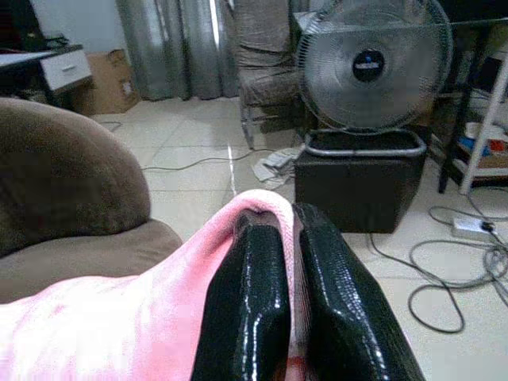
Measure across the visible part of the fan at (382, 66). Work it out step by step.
True size ~ 43.9 cm
Edge pixels: (297, 66), (449, 66)
Size in the image = 449 - 297 = 152 px
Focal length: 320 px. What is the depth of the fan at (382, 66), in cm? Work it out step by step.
Depth = focal length * true size / size in the image = 320 * 43.9 / 152 = 92.4 cm
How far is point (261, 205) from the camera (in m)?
0.093
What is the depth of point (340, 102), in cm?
102.2
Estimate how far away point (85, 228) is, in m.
0.762
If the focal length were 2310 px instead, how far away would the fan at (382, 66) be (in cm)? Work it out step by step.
Depth = focal length * true size / size in the image = 2310 * 43.9 / 152 = 667.2 cm
